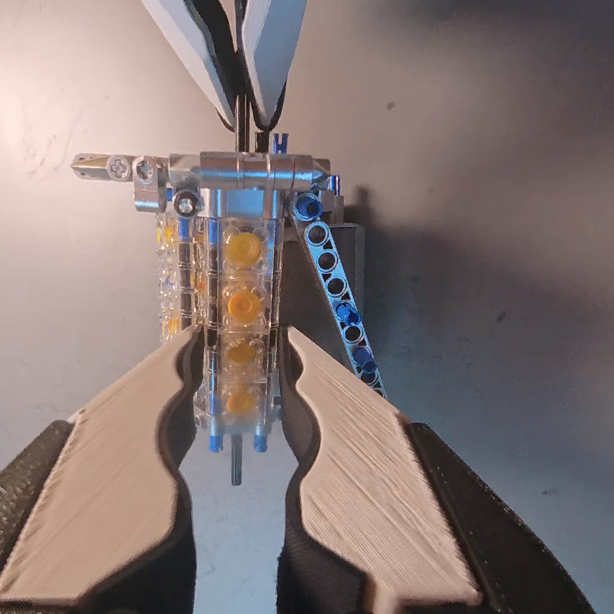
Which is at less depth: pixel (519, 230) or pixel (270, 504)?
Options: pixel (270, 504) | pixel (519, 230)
pixel (519, 230)
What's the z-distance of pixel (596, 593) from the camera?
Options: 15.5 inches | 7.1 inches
7.1 inches
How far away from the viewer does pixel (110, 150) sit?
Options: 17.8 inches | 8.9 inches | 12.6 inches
8.9 inches
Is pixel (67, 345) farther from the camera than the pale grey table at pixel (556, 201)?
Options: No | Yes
Yes
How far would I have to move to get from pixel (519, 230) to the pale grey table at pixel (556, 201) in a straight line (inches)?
0.5 inches
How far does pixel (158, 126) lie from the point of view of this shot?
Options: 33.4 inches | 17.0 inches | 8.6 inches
8.6 inches
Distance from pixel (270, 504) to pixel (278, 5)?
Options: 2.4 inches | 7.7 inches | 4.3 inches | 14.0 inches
7.7 inches
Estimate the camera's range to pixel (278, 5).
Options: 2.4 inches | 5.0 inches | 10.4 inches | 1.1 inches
5.0 inches
